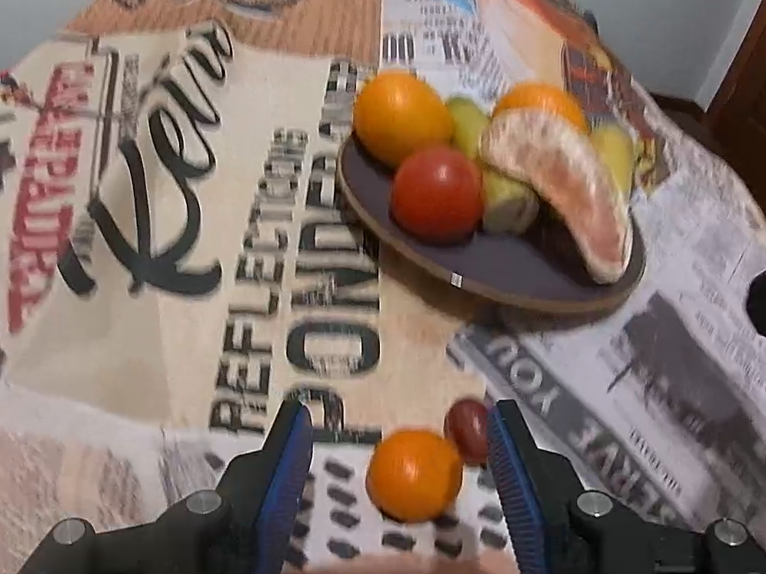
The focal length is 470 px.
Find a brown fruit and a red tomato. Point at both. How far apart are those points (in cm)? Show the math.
Brown fruit: pixel (467, 416), depth ~ 17.8 cm
Red tomato: pixel (437, 187), depth ~ 22.1 cm
Offset in the image plane ~ 9.8 cm
Depth offset = 22.1 - 17.8 = 4.3 cm
Total distance = sqrt(offset in the image plane**2 + depth offset**2) = sqrt(9.8**2 + 4.3**2) = 10.7 cm
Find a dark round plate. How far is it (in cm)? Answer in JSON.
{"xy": [514, 271], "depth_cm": 24.5}
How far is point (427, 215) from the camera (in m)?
0.23
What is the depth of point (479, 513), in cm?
16.8
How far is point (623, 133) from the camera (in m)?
0.29
